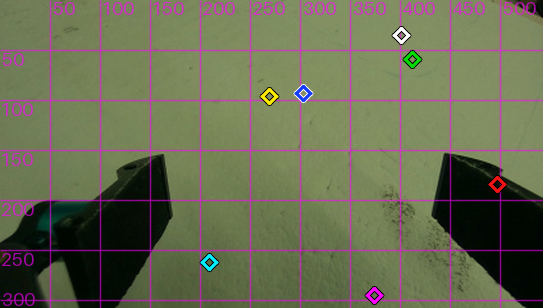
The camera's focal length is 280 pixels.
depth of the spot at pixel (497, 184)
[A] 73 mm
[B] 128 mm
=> A
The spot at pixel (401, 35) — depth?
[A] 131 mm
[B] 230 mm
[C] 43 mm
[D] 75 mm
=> B
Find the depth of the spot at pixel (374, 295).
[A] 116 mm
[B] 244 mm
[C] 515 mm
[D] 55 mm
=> A
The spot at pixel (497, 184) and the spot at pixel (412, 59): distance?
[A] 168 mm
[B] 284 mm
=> A
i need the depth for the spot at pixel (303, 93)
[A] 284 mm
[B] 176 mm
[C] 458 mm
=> B
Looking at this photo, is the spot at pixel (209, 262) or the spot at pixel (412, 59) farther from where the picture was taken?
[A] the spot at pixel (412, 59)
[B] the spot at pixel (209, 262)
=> A
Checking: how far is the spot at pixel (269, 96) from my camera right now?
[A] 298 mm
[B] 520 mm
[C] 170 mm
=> C
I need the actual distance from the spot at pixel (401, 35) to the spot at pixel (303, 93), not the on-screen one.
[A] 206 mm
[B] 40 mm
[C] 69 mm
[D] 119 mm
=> D
